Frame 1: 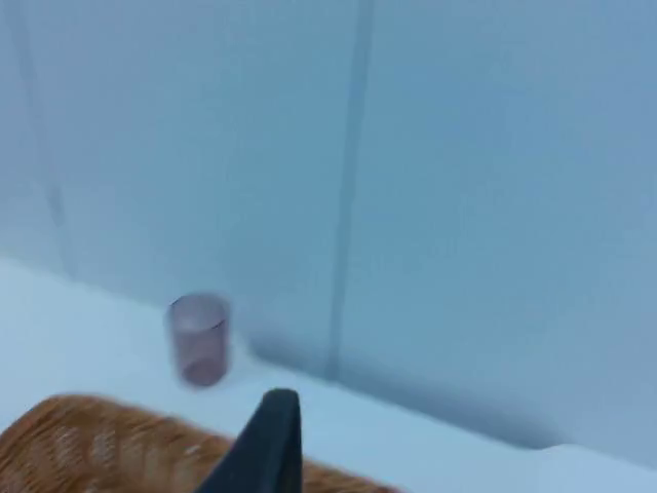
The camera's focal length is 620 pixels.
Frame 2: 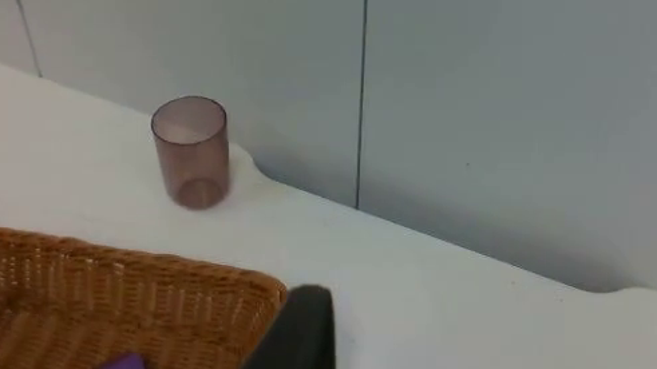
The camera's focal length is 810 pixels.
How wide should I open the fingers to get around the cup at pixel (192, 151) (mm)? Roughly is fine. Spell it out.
Sixty-five millimetres

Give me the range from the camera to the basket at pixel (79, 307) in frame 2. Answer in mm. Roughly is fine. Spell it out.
Six hundred ninety-five millimetres

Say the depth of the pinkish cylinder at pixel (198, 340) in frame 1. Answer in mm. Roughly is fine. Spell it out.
Seven hundred five millimetres

